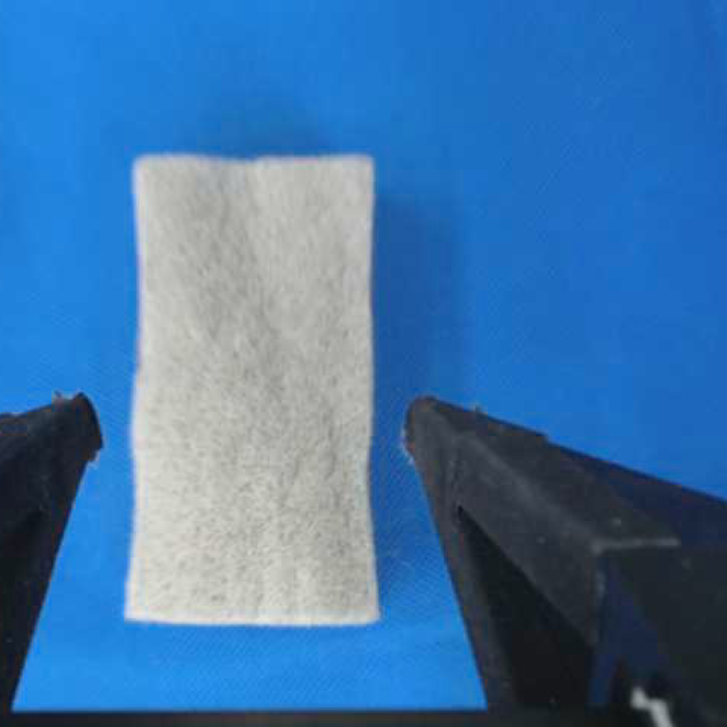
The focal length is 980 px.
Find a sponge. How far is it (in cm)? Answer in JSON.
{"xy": [252, 386], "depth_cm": 23.8}
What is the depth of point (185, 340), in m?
0.24
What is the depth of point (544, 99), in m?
0.27
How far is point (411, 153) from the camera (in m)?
0.27
